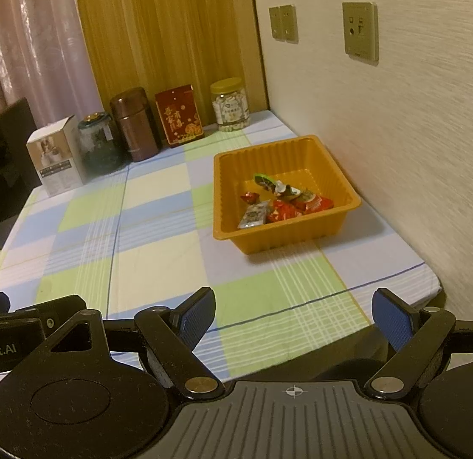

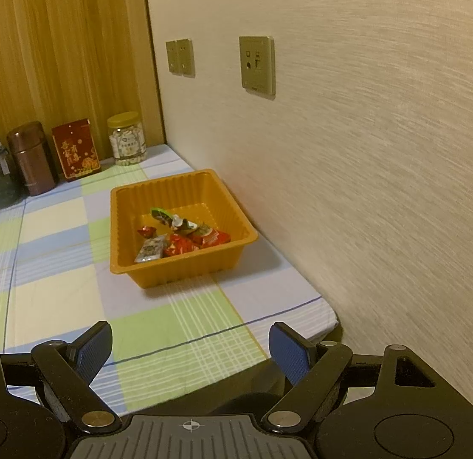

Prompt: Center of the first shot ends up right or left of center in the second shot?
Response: Left.

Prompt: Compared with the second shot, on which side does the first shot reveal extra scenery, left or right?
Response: Left.

